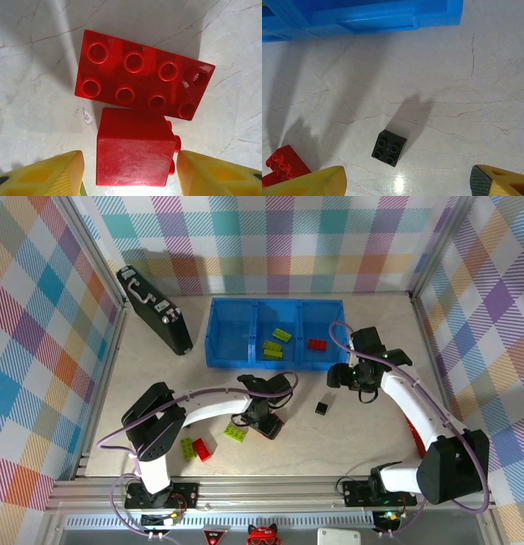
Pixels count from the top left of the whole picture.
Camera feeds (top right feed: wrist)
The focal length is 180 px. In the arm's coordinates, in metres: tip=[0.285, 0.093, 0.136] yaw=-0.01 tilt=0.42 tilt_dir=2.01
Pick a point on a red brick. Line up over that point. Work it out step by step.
Red brick: at (282, 164)
Going straight down, the gripper lands at: (428, 128)
Error right in the picture ~ -0.196 m
Error up in the picture ~ -0.053 m
Picture right, in the arm's axes = (cos(yaw), sin(yaw)) = (cos(-0.01), sin(-0.01)) = (1.000, -0.010)
Picture up, in the arm's axes = (-sin(yaw), cos(yaw)) = (0.010, 1.000)
Move = error right * picture right + error up * picture up = -0.196 * (1.000, -0.010) + (-0.053) * (0.010, 1.000) = (-0.197, -0.051) m
Goal = tip + move = (0.285, 0.093) + (-0.197, -0.051) = (0.088, 0.042) m
Distance to move = sqrt((-0.197)**2 + (-0.051)**2) = 0.203 m
Already lined up (within 0.02 m)? 0.203 >= 0.02, so no
